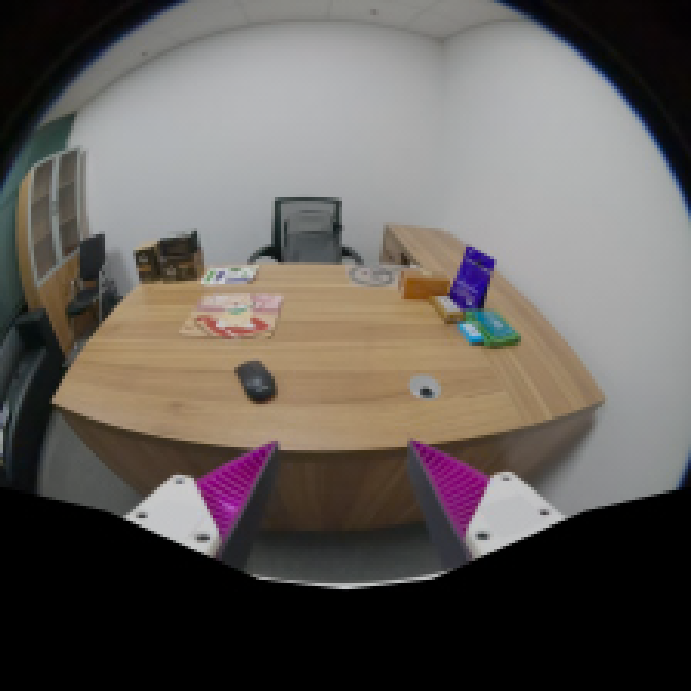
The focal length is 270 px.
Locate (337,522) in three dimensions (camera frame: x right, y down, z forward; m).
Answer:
(-0.027, 0.591, 0.751)

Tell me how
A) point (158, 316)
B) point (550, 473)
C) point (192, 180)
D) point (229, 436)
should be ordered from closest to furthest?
1. point (229, 436)
2. point (158, 316)
3. point (550, 473)
4. point (192, 180)

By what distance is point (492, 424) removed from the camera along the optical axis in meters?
0.469

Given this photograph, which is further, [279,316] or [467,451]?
[279,316]

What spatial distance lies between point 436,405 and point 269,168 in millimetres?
1903

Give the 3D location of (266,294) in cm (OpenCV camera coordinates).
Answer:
(-23.8, -14.9, 77.9)

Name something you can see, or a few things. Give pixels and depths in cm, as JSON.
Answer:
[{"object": "dark computer mouse", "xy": [254, 380], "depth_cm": 47.4}, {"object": "wooden table", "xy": [340, 402], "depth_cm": 49.2}, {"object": "office chair", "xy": [303, 229], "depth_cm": 145.1}, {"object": "purple box", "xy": [476, 285], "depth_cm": 75.3}]

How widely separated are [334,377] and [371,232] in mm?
1728

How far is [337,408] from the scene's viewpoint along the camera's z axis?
0.480m

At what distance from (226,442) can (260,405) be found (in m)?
0.097

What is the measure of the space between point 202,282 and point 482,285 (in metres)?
0.917

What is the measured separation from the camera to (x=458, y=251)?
1334 millimetres

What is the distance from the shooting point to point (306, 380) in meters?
0.526

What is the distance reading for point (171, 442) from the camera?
1.264 feet

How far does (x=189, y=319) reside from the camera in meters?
0.646

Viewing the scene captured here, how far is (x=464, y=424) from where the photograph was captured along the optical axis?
46.9cm

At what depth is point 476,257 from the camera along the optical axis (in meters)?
0.732

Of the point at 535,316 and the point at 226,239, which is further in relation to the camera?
the point at 226,239
